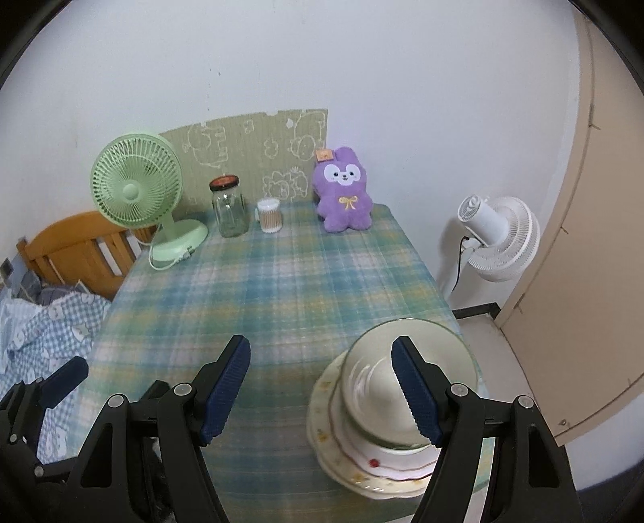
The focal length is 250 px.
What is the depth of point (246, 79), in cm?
44.1
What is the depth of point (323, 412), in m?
0.25
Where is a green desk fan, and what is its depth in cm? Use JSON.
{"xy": [137, 182], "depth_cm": 34.7}
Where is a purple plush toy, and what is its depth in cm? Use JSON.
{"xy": [345, 204], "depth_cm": 55.9}
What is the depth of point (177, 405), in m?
0.06
